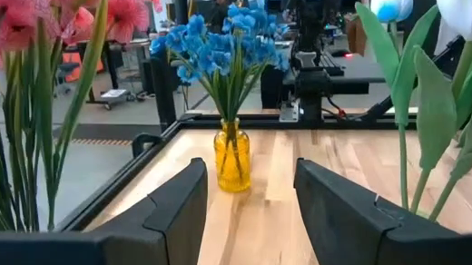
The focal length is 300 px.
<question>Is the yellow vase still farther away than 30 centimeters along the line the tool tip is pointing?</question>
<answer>Yes</answer>
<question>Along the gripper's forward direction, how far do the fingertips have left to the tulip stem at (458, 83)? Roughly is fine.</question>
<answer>5 centimeters</answer>
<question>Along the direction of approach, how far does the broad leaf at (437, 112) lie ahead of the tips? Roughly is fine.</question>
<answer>4 centimeters</answer>
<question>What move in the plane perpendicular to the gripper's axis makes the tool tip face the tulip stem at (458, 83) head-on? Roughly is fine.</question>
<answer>11 centimeters right, 2 centimeters up</answer>
